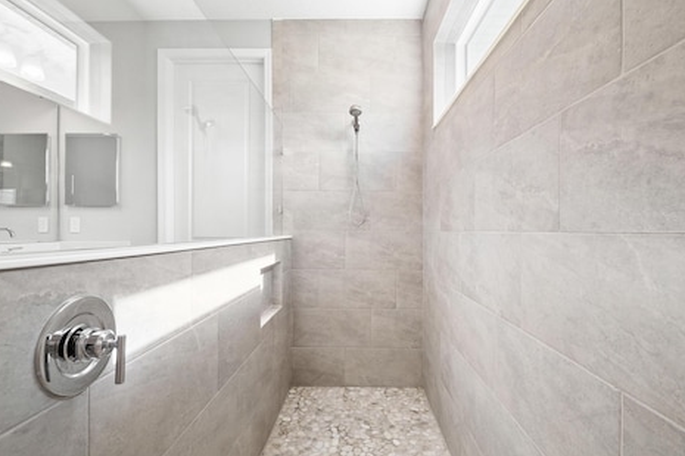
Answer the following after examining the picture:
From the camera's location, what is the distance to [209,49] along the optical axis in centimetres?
149

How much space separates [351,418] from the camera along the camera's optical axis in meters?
1.71

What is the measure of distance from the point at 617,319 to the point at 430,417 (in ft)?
5.00

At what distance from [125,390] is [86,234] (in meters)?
0.42

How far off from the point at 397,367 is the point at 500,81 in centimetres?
175

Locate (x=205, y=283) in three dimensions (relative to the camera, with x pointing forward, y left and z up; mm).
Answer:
(930, 383, -158)

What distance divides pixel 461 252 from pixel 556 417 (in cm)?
67

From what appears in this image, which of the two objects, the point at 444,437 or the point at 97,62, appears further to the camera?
the point at 444,437

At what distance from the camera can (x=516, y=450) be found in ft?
2.57

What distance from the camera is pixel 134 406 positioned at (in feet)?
2.10

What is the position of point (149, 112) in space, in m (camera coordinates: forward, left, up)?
(1.09, 0.63, 0.38)

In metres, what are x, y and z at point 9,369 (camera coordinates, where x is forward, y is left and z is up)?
(0.42, 0.41, -0.18)

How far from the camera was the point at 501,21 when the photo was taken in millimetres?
1281

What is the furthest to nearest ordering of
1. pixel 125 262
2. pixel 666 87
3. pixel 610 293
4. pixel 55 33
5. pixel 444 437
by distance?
pixel 444 437, pixel 55 33, pixel 125 262, pixel 610 293, pixel 666 87

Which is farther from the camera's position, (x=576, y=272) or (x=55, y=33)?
(x=55, y=33)

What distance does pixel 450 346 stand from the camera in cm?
138

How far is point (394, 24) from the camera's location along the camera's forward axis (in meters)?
2.09

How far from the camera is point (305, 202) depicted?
82.6 inches

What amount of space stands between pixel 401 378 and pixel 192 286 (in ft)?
5.34

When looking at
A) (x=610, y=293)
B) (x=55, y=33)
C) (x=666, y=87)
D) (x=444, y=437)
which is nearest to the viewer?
(x=666, y=87)

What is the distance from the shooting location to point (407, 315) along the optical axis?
2.04 meters

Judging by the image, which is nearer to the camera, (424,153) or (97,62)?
(97,62)

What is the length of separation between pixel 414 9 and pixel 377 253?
5.14ft
